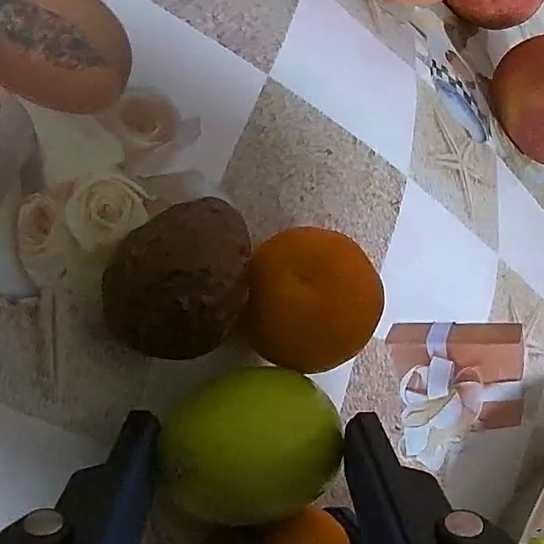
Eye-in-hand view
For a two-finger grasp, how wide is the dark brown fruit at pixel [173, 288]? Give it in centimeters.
3.2 centimeters

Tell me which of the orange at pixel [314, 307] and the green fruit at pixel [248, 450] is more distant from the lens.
The orange

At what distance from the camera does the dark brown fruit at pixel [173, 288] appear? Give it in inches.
4.3 inches

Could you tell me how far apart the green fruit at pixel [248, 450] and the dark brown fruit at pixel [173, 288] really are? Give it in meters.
0.037 meters

